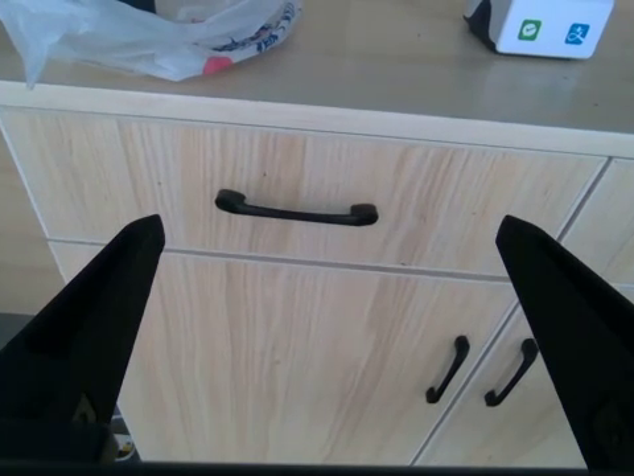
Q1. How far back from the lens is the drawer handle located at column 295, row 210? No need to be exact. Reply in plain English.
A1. Seen from the camera, the drawer handle located at column 295, row 210 lies at a depth of 35 cm.

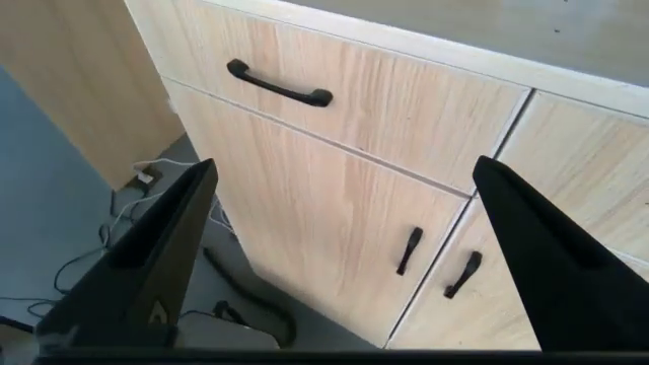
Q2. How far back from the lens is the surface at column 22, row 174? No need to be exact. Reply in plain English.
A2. Seen from the camera, the surface at column 22, row 174 lies at a depth of 146 cm.

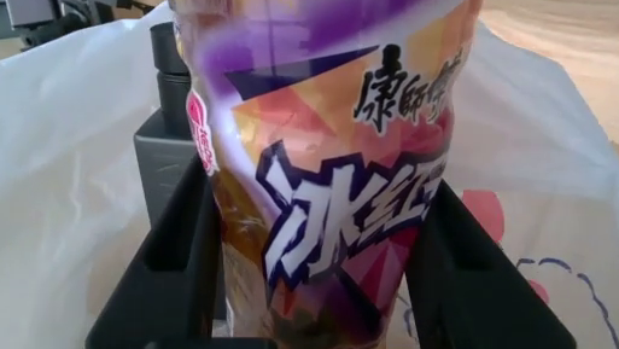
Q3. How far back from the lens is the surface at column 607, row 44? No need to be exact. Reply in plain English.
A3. Seen from the camera, the surface at column 607, row 44 lies at a depth of 34 cm.

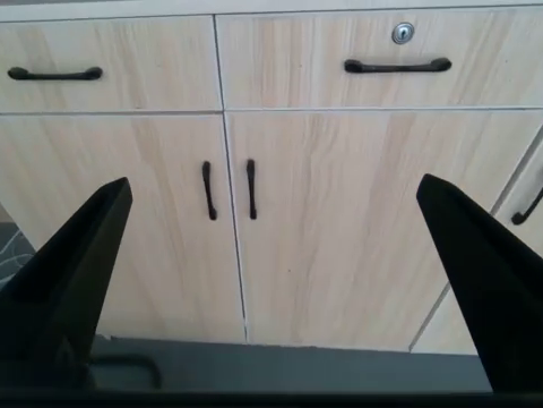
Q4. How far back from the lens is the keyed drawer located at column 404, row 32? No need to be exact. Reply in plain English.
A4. Seen from the camera, the keyed drawer located at column 404, row 32 lies at a depth of 42 cm.

